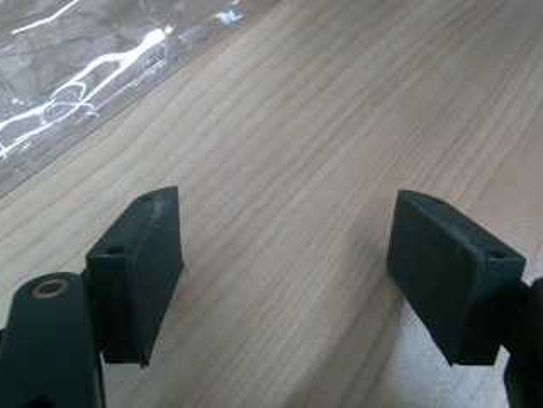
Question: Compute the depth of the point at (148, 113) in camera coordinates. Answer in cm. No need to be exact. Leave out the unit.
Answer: 13

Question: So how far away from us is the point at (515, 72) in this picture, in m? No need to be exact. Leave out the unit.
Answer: 0.15

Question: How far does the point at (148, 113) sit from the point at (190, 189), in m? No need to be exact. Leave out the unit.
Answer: 0.04

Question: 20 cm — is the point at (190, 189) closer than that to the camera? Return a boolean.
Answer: True

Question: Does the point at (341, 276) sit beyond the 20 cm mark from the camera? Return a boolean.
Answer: False

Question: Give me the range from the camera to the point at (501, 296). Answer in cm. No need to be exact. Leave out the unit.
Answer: 7

